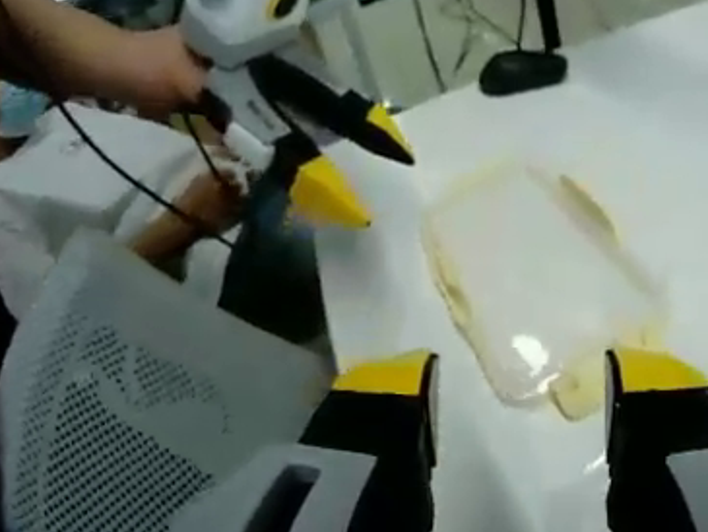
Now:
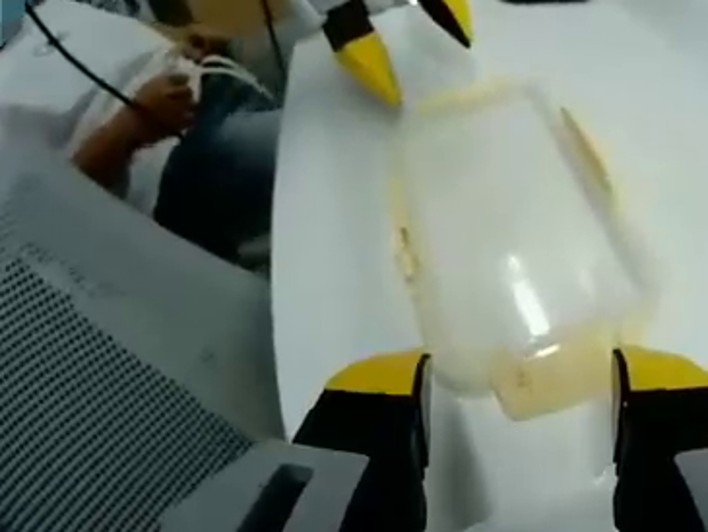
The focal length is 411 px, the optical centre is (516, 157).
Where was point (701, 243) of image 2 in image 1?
[693, 255]
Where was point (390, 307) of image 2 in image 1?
[448, 354]
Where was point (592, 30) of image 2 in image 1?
[572, 105]
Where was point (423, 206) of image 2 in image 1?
[460, 271]
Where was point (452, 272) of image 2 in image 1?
[496, 317]
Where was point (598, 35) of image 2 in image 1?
[576, 110]
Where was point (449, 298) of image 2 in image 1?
[497, 337]
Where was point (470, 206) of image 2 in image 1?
[499, 264]
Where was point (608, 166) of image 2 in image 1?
[605, 213]
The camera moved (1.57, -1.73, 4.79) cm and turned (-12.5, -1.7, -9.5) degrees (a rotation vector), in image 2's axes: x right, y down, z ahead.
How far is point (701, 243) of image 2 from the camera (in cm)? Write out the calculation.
Same point in image 1: (693, 255)
Lens distortion: too large to triangulate
Depth by eye ≈ 19.5 cm
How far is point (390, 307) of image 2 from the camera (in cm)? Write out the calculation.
Same point in image 1: (448, 354)
Lens distortion: too large to triangulate
Depth by eye ≈ 18.5 cm
